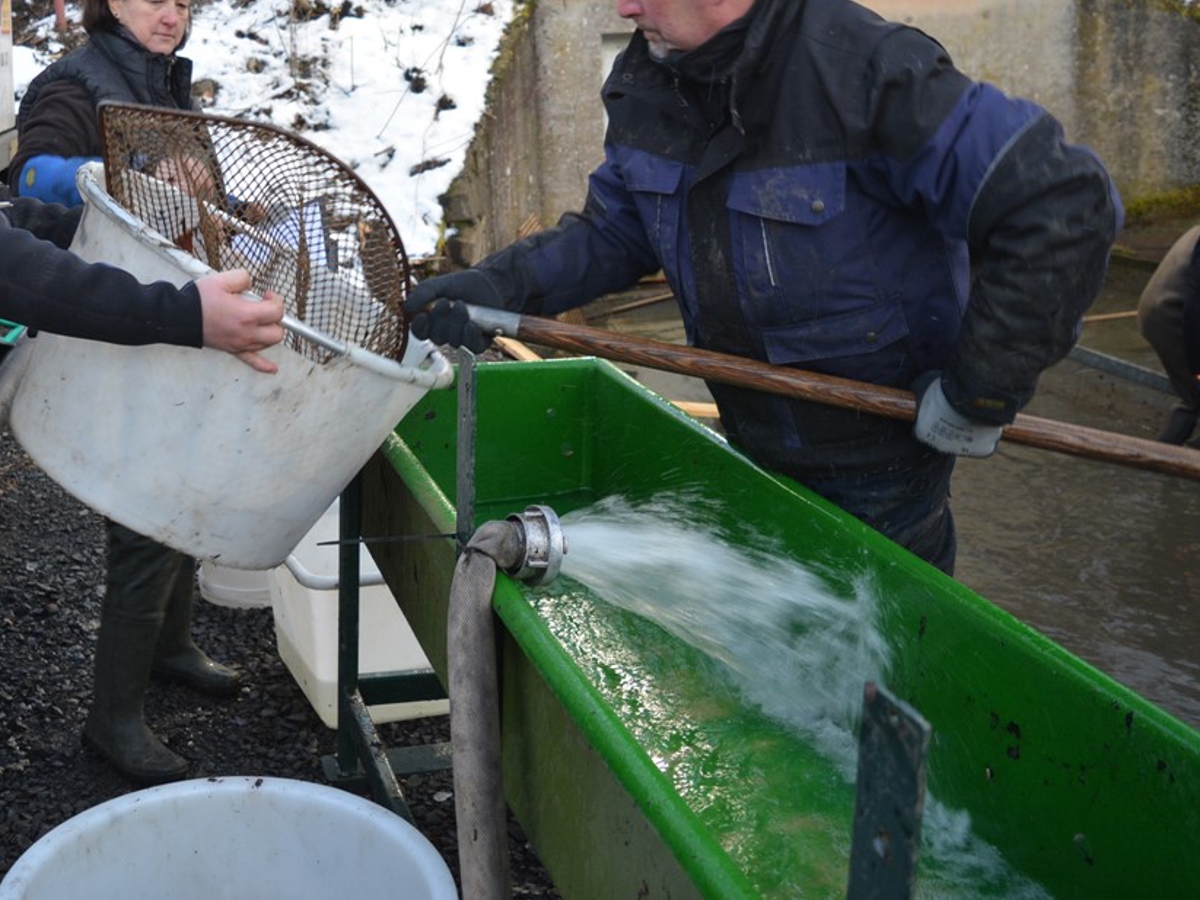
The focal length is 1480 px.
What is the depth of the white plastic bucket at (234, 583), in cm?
438.7
